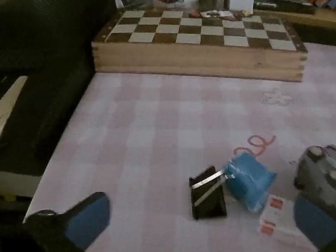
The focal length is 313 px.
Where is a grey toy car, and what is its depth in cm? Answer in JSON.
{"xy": [326, 178], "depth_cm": 22.9}
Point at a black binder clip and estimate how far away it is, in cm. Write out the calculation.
Location: (208, 199)
Edge pixels: (190, 194), (223, 191)
Size in pixels = √((223 - 190)² + (194 - 191)²) = 33 px
Real size ≈ 2.8 cm
Distance from the camera = focal length · real size / size in pixels = 313 · 2.8 / 33 = 26.6 cm
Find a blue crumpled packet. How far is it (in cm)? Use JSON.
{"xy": [249, 180], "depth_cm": 24.8}
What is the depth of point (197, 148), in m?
0.31
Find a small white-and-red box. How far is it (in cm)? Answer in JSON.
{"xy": [275, 220], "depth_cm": 23.0}
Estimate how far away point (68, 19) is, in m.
0.43
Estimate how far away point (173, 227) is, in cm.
23.5
